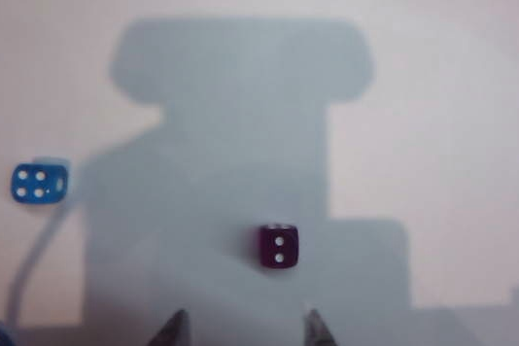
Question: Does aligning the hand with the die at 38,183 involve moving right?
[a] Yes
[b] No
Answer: b

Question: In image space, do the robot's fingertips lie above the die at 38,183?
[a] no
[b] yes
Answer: a

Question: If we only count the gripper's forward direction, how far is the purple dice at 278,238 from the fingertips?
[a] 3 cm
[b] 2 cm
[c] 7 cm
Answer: a

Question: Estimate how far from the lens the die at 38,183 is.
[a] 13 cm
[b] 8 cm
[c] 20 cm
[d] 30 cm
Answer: a

